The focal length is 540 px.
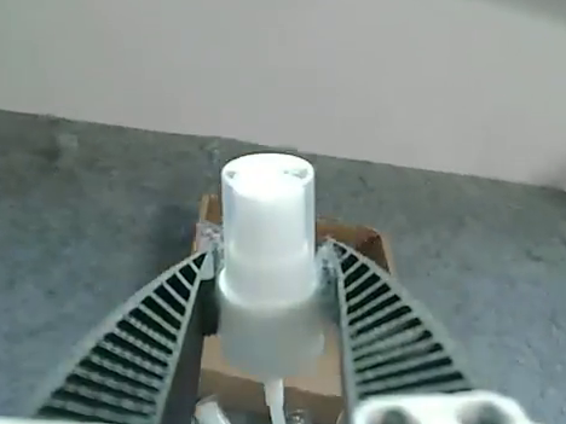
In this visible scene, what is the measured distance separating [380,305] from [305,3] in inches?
16.45

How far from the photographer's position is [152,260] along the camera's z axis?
40.3 centimetres

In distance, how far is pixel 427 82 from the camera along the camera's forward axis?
0.555 meters

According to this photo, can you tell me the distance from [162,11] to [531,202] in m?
0.458

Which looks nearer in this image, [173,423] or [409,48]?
[173,423]

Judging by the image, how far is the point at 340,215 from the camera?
0.512m

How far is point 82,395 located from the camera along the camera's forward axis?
88mm

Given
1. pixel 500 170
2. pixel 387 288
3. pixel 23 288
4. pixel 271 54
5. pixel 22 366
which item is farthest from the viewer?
pixel 500 170

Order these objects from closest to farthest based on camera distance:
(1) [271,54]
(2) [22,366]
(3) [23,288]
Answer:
(2) [22,366] < (3) [23,288] < (1) [271,54]

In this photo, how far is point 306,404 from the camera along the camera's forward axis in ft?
1.088

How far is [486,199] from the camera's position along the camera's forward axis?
2.020 ft

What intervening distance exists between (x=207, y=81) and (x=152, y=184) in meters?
0.114

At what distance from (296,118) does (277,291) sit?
45.1cm

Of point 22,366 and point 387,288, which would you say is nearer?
point 387,288

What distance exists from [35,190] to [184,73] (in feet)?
0.552

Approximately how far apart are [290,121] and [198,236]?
0.217m

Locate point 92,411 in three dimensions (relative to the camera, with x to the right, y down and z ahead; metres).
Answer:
(-0.030, 0.031, 0.086)

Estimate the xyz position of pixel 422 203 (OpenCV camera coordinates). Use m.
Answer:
(0.144, -0.009, 0.570)

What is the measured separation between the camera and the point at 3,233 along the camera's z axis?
0.377m

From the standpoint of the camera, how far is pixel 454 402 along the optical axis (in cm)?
8.1

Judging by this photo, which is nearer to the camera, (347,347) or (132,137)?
(347,347)

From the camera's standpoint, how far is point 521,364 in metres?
0.446

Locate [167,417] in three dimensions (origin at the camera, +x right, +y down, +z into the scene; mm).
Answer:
(-19, 33, 90)
